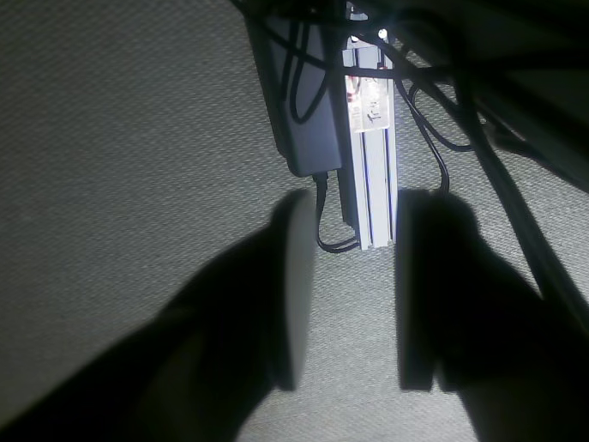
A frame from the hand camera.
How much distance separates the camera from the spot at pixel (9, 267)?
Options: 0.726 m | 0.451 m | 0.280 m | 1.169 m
0.726 m

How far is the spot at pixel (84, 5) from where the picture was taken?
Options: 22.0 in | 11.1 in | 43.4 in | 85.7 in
22.0 in

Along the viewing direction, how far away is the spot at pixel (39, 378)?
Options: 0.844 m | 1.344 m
0.844 m

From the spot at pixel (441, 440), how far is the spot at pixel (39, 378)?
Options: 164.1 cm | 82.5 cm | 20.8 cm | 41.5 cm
82.5 cm

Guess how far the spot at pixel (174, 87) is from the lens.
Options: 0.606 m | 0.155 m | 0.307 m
0.606 m

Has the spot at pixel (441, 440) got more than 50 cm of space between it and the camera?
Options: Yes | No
Yes

